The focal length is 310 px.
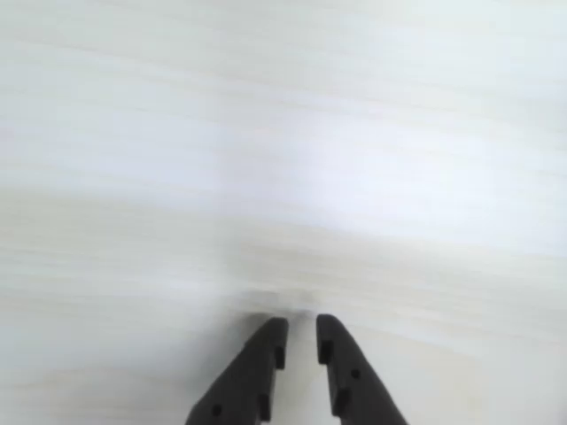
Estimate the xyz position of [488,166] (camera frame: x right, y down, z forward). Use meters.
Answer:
(0.097, -0.028, 0.130)

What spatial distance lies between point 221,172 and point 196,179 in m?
0.01

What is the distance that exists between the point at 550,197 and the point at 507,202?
0.02 meters

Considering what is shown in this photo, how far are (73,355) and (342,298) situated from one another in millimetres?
114

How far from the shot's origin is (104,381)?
0.13m

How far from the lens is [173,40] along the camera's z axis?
0.409 ft

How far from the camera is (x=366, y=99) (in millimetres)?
127

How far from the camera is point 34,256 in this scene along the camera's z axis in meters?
0.12

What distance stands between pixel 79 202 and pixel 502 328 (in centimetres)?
18.7

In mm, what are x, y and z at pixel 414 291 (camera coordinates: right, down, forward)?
(66, 25, 132)

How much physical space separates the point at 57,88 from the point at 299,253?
118mm

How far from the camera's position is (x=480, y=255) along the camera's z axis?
5.19 inches

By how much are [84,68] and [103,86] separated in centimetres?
1.0

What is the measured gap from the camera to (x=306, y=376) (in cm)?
13.1

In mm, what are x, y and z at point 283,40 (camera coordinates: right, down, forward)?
(10, -78, 126)

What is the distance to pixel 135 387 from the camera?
0.13m

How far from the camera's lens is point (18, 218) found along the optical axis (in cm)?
12.4

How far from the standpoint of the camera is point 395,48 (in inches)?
5.01
